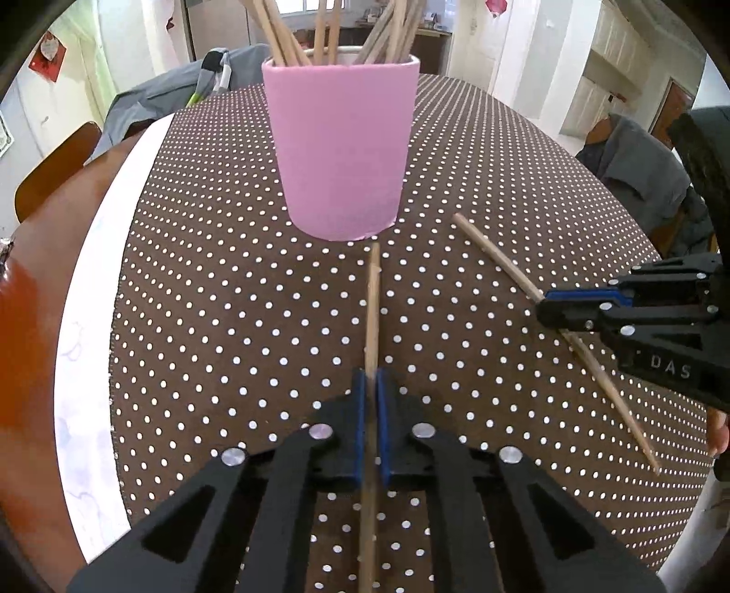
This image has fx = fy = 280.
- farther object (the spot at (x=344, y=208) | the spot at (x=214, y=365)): the spot at (x=344, y=208)
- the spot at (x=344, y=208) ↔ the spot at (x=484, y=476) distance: 142mm
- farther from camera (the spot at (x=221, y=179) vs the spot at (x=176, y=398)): the spot at (x=221, y=179)
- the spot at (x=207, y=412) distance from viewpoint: 116mm
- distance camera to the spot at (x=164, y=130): 289mm
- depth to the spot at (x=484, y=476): 61mm
